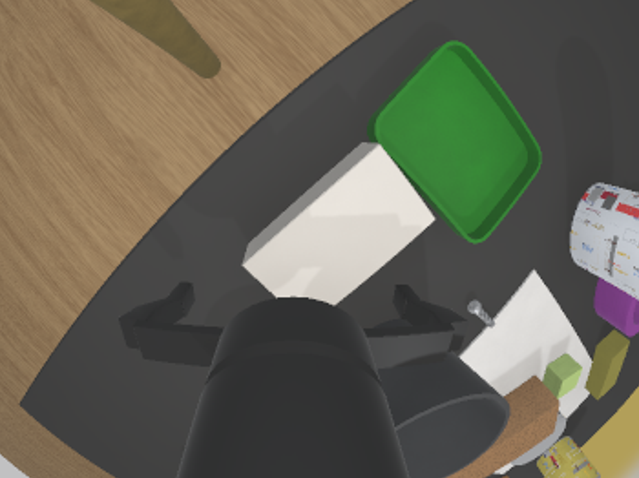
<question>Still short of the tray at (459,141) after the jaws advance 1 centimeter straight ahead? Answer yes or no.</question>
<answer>Yes</answer>
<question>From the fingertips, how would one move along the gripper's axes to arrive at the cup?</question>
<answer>9.6 centimeters right, 8.7 centimeters down, 3.5 centimeters back</answer>
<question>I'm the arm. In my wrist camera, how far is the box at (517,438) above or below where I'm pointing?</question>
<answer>16.1 centimeters down</answer>
